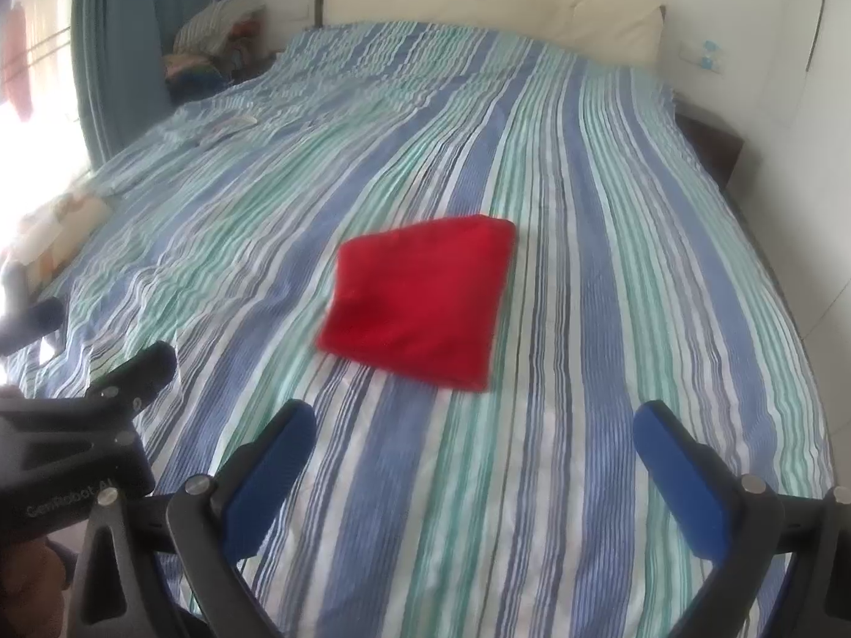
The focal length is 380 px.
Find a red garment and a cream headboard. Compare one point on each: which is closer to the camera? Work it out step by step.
Red garment: pixel (418, 292), depth ≈ 42.3 cm
Cream headboard: pixel (608, 21), depth ≈ 122.4 cm
Comparison: 42.3 < 122.4
Closer to the camera: red garment
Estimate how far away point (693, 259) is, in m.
0.520
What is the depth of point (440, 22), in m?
1.349
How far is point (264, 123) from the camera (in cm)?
86.1
